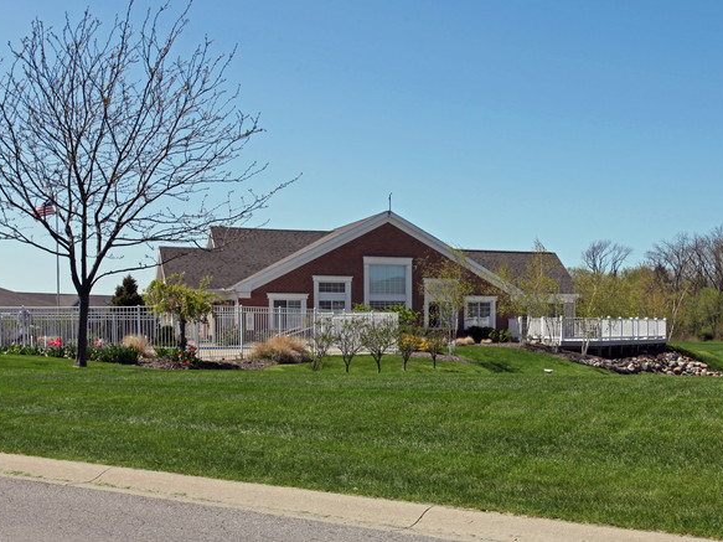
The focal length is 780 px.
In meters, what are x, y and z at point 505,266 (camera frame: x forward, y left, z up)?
(38.19, -7.07, 0.24)

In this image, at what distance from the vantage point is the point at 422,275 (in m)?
40.7

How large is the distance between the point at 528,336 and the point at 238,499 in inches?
1207

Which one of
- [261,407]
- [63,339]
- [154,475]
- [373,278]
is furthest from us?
[373,278]

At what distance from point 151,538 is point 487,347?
92.2 feet

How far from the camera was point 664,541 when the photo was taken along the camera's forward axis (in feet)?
20.6

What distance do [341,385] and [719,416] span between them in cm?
655

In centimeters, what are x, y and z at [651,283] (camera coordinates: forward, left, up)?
(6504, -2433, -104)

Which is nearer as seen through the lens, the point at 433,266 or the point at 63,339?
the point at 63,339

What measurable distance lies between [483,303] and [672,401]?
30.6m

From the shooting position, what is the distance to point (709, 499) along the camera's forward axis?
716 cm

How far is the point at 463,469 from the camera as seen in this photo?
8.34 m

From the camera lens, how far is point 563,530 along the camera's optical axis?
6.54 m

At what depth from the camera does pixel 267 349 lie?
26185mm

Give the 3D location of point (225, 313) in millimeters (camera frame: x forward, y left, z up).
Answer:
(29234, 5114, -1582)

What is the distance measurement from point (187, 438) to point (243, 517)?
329cm

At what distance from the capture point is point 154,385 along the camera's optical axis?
577 inches

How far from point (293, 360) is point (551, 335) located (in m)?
15.4

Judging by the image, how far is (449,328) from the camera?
108ft

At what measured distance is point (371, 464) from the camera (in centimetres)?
862

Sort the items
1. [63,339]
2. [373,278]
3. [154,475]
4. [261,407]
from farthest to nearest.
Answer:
[373,278], [63,339], [261,407], [154,475]

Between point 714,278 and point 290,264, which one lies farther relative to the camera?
point 714,278

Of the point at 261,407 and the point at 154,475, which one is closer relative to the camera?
the point at 154,475
